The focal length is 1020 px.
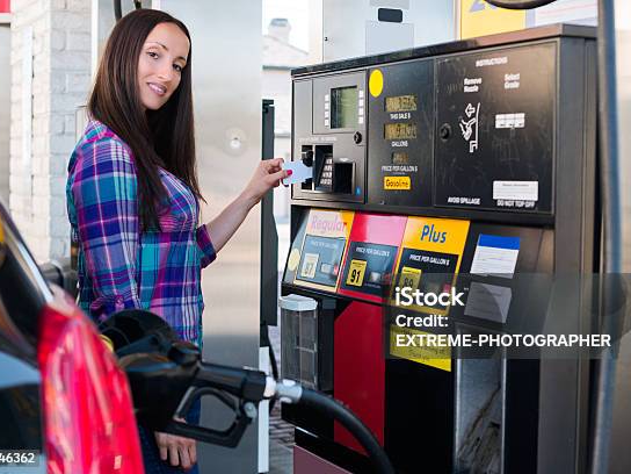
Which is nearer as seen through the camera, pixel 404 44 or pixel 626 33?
pixel 626 33

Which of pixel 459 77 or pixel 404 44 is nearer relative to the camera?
pixel 459 77

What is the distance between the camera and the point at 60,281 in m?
2.86

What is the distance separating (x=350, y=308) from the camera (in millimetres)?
2793

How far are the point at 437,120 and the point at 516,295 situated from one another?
51 centimetres

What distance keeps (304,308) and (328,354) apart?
0.15 meters

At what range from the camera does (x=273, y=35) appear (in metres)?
37.0

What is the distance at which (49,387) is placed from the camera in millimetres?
1000

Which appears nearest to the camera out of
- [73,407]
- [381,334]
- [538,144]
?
[73,407]

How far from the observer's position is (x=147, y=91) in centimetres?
268

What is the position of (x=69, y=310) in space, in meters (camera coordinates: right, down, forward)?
(-0.27, 0.08, 1.12)

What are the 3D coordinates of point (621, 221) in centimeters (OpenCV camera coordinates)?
(51, -3, 170)

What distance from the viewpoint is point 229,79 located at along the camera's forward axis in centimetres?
392

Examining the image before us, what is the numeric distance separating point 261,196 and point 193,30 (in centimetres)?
112

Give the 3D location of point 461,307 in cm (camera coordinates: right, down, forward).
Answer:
(34, 16, 238)

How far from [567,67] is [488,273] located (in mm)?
487

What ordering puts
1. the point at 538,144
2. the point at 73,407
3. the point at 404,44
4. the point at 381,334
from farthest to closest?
1. the point at 404,44
2. the point at 381,334
3. the point at 538,144
4. the point at 73,407

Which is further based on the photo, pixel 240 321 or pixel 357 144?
pixel 240 321

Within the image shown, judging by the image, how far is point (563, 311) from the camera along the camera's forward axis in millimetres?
2182

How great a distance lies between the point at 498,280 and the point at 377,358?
1.77 feet

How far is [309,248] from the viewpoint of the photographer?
9.93 ft

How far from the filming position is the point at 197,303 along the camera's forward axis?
2669 millimetres

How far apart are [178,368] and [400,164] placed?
1.48m
